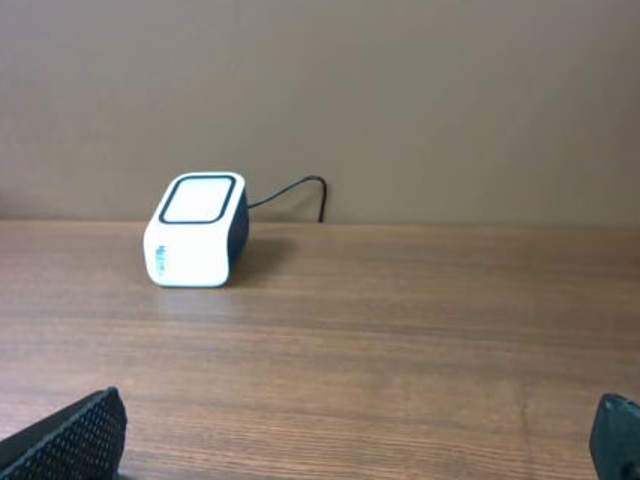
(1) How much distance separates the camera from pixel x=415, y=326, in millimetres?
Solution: 426 millimetres
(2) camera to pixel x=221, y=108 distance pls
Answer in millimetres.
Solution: 612 millimetres
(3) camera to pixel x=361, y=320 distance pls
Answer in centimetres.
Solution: 44.2 centimetres
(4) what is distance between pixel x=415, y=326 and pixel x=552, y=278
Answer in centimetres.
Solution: 16.4 centimetres
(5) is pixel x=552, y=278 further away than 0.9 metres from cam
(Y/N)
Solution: N
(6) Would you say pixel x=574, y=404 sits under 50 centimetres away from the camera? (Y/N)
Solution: Y
